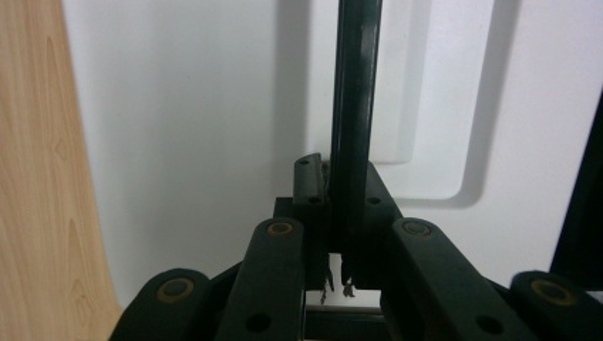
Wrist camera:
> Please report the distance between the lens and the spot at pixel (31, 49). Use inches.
11.0
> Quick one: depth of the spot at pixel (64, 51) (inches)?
10.9
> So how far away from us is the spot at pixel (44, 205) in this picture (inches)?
12.6
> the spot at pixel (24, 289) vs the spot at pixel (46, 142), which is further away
spot at pixel (24, 289)
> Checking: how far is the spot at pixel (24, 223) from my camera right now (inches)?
12.8
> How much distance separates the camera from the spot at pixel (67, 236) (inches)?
12.9
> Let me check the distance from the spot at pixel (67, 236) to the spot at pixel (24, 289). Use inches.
3.7
